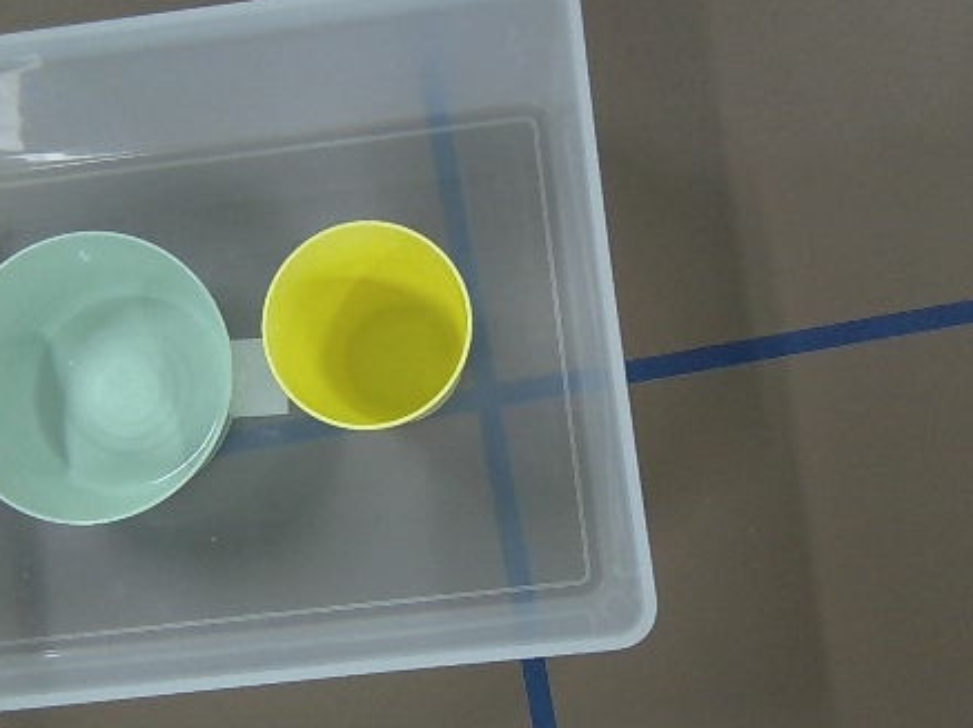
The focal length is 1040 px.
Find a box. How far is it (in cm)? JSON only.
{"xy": [604, 337], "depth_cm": 36.4}
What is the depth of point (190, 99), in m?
0.426
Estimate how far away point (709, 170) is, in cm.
45.6
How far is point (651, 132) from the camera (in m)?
0.459
